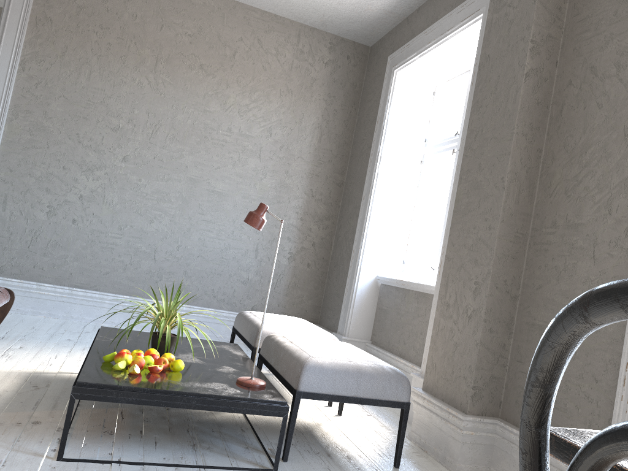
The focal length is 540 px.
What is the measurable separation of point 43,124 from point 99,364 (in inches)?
129

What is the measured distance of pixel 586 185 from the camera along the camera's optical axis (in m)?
2.54

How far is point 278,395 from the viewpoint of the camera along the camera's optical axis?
238 centimetres

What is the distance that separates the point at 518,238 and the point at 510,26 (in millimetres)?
1201

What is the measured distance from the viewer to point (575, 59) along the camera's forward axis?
278 cm

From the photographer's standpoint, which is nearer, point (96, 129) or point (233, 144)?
point (96, 129)

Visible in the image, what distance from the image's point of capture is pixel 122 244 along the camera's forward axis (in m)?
5.01

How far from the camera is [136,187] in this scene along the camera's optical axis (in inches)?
199

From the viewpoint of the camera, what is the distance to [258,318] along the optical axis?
369 cm

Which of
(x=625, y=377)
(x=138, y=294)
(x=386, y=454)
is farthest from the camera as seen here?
(x=138, y=294)

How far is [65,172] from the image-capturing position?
4845 mm

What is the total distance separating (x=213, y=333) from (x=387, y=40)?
3360 mm

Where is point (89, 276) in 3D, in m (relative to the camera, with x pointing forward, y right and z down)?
(4.91, -2.24, 0.37)

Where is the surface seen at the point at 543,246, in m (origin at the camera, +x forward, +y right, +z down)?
(2.73, 1.04, 0.06)

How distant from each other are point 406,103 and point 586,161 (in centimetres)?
266

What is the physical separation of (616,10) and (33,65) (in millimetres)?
4564

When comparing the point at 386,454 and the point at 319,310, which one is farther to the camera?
the point at 319,310

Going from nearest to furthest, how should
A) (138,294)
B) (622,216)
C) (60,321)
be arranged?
(622,216), (60,321), (138,294)

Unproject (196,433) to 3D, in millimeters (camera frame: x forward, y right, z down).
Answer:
(2574, -668, 937)

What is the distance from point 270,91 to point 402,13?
148 cm

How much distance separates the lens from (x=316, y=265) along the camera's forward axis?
222 inches

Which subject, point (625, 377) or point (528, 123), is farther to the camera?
point (528, 123)

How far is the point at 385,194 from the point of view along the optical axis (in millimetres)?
4954
